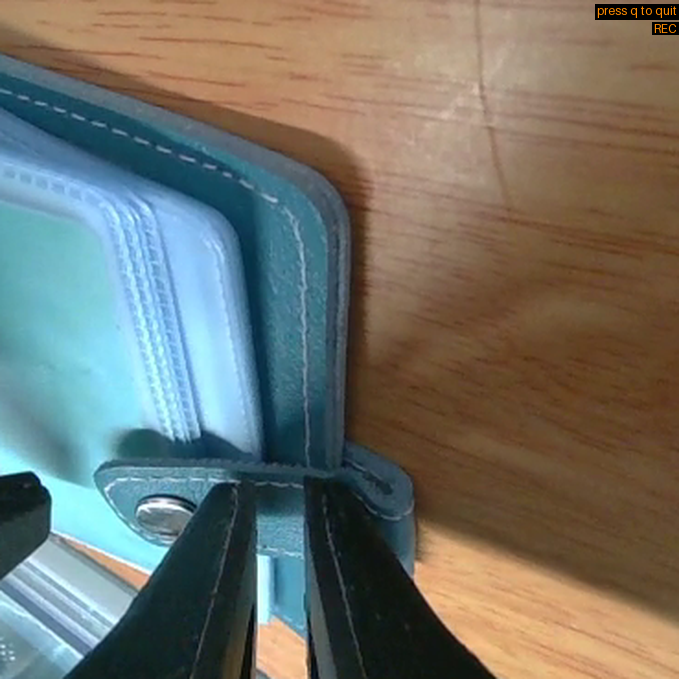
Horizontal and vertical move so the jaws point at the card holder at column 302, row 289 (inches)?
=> right 0.1 in and up 1.5 in
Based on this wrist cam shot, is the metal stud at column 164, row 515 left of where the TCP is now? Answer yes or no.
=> yes
